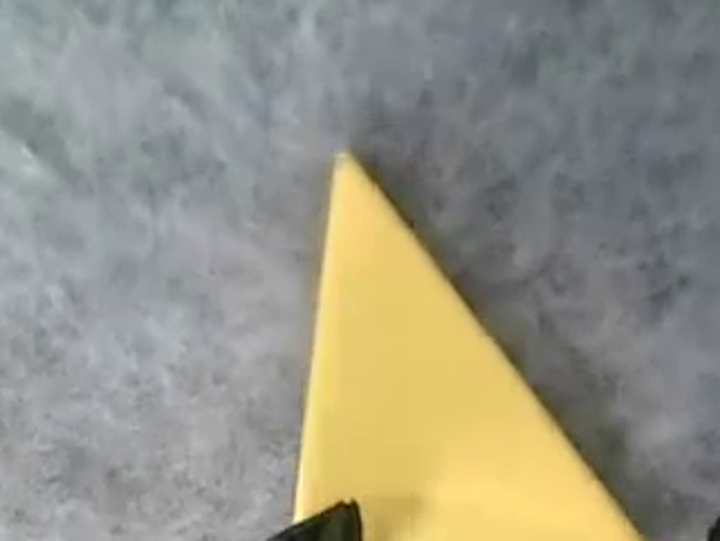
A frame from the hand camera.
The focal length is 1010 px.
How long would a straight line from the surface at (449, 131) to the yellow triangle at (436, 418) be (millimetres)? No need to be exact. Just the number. 34
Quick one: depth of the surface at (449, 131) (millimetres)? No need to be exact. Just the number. 118
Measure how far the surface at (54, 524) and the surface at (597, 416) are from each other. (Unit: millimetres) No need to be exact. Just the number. 75
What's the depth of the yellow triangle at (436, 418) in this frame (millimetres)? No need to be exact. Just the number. 121
